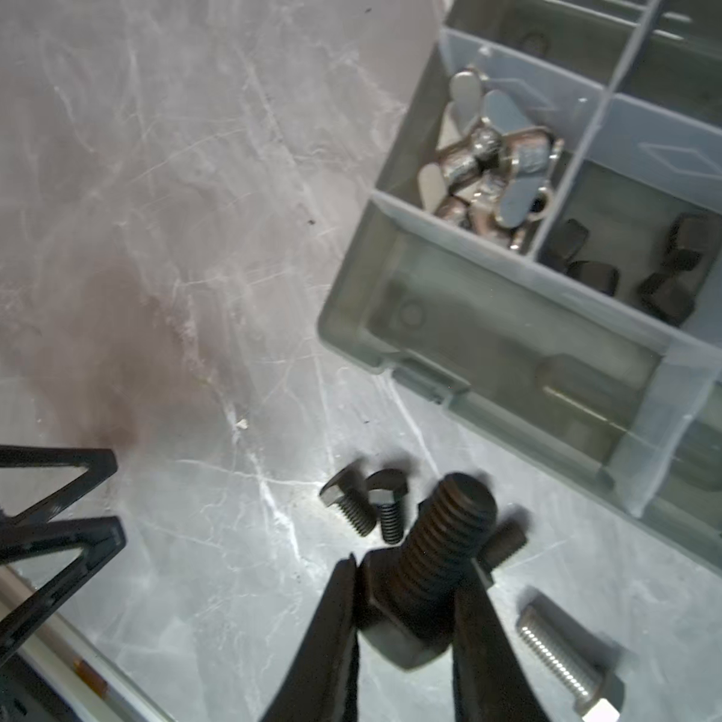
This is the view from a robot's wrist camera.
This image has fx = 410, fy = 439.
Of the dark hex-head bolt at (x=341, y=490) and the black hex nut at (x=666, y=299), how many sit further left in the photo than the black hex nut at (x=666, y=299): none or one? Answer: one
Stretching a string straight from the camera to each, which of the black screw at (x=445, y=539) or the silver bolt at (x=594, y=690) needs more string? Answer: the silver bolt
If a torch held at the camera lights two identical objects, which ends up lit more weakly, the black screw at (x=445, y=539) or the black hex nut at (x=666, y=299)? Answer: the black hex nut
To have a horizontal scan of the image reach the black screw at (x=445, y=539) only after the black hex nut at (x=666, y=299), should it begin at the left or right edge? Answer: right
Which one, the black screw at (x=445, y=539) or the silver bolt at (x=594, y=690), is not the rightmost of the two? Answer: the black screw
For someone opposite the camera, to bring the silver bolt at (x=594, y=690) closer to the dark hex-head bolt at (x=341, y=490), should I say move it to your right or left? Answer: right
